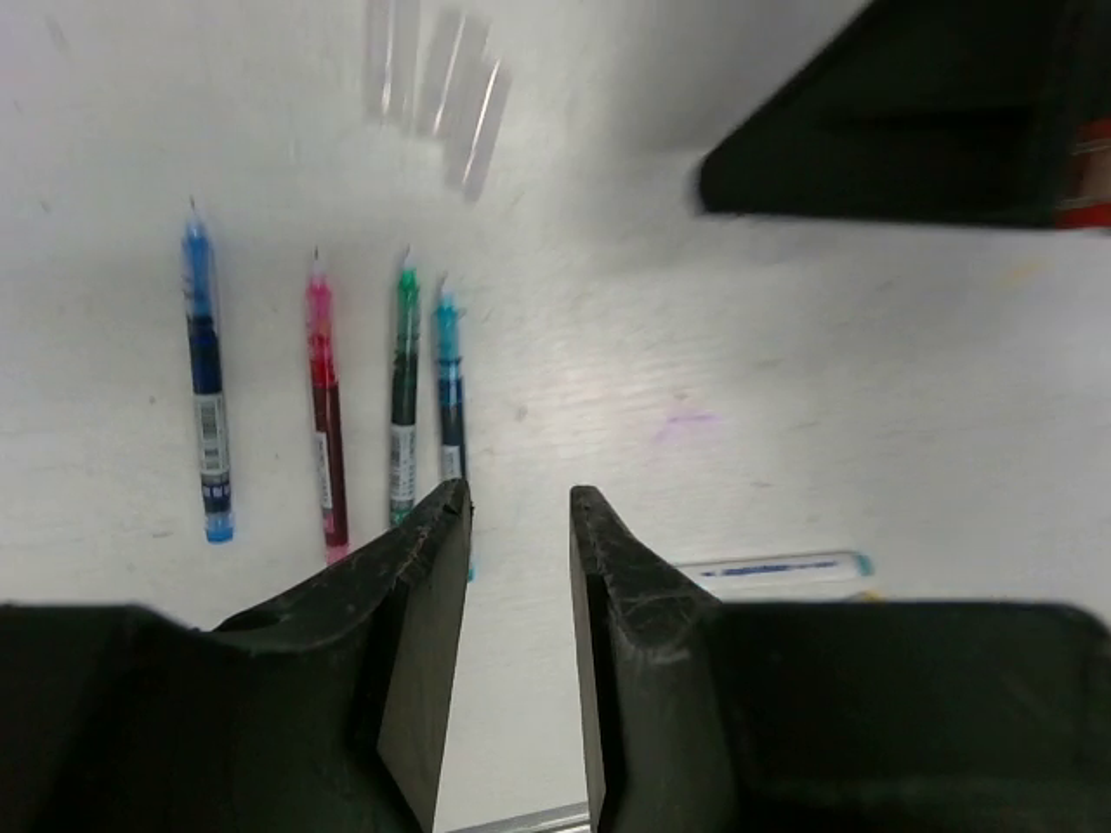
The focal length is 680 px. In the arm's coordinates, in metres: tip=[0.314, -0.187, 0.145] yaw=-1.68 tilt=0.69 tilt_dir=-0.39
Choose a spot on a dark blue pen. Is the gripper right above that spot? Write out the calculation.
Dark blue pen: pixel (202, 320)
Where the gripper would land: (462, 400)
Offset right in the image ≈ -0.089 m
Offset up in the image ≈ 0.031 m
Image right, in the arm's axes = (cos(yaw), sin(yaw)) = (cos(-1.68), sin(-1.68)) = (-0.109, -0.994)
Image up, in the arm's axes = (-sin(yaw), cos(yaw)) = (0.994, -0.109)
Move = offset right × image right + offset up × image up = -0.089 × (-0.109, -0.994) + 0.031 × (0.994, -0.109) = (0.041, 0.085) m
Goal = tip + move = (0.314, -0.187) + (0.041, 0.085) = (0.355, -0.102) m
Length of the move = √(0.041² + 0.085²) = 0.094 m
Lined up (within 0.02 m)? 0.094 ≥ 0.02, so no
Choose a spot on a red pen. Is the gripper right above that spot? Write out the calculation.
Red pen: pixel (318, 295)
Where the gripper would land: (462, 400)
Offset right in the image ≈ -0.050 m
Offset up in the image ≈ 0.040 m
Image right, in the arm's axes = (cos(yaw), sin(yaw)) = (cos(-1.68), sin(-1.68)) = (-0.109, -0.994)
Image up, in the arm's axes = (-sin(yaw), cos(yaw)) = (0.994, -0.109)
Move = offset right × image right + offset up × image up = -0.050 × (-0.109, -0.994) + 0.040 × (0.994, -0.109) = (0.045, 0.045) m
Goal = tip + move = (0.314, -0.187) + (0.045, 0.045) = (0.359, -0.142) m
Length of the move = √(0.045² + 0.045²) = 0.064 m
Lined up (within 0.02 m)? 0.064 ≥ 0.02, so no
